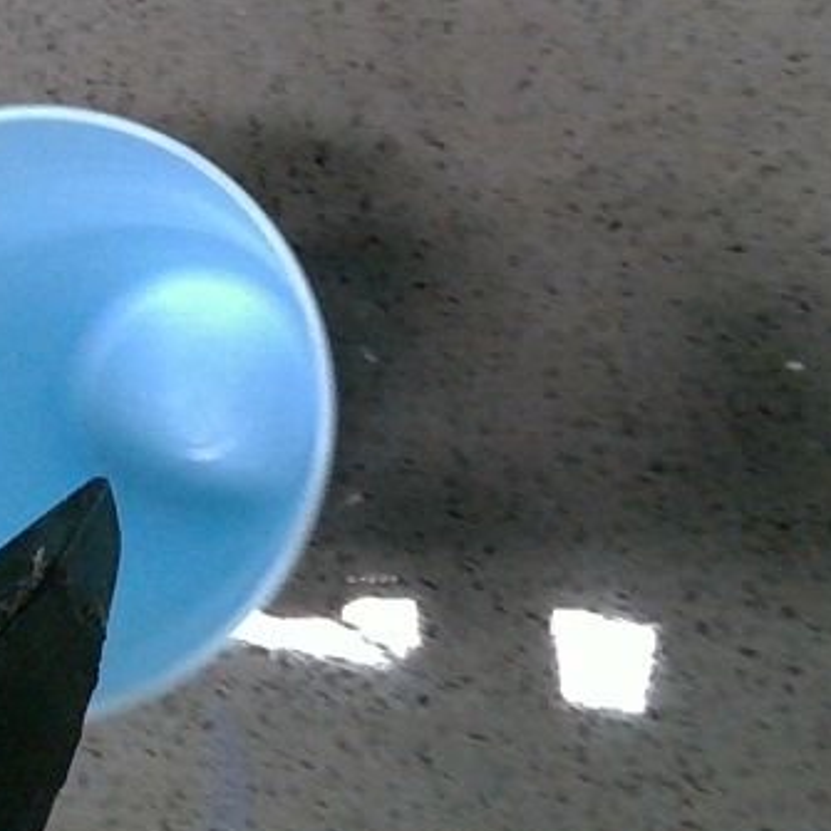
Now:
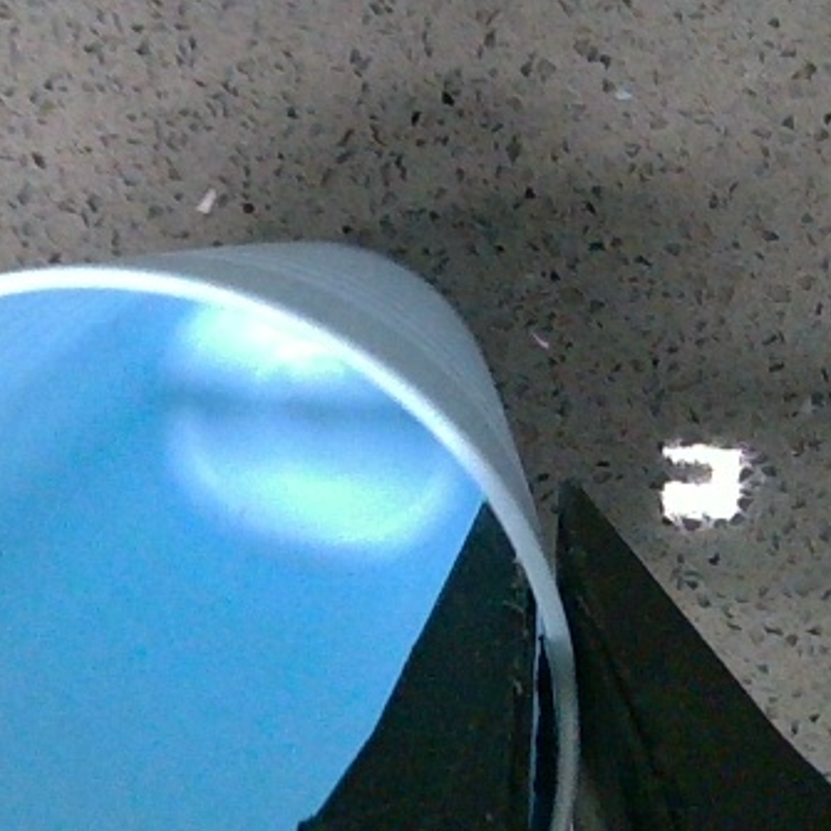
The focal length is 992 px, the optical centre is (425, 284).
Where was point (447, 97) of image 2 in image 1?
[319, 160]
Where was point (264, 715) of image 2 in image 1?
hidden
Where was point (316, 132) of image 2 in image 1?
hidden
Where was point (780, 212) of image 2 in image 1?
[562, 273]
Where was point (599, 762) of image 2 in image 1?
on the gripper
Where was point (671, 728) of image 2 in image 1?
on the gripper
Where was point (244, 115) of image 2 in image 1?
hidden
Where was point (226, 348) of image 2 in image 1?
[117, 332]
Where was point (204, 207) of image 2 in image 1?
hidden
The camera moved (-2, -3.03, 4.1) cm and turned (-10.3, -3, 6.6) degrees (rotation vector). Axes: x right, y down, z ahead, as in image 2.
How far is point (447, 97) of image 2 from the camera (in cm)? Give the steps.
Same point in image 1: (319, 160)
Lens distortion: small
Corrected for the turn = (319, 160) rotated by (10.3, 3, -6.6) degrees = (344, -15)
Disparity in y = -15 − 97 = -112 px
Pixels from centre = -15 − 284 = -299 px
Depth = (focal length × move down − pixels from centre × move ahead) / disparity = (992 × (-3.03) − (-299) × 4.1) / (-112) = (-3005.76 − (-1225.9)) / (-112) = -1779.86 / (-112) = 15.9 cm
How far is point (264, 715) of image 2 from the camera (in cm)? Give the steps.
Same point in image 1: hidden, so can't triangulate
Depth ≈ 13.3 cm
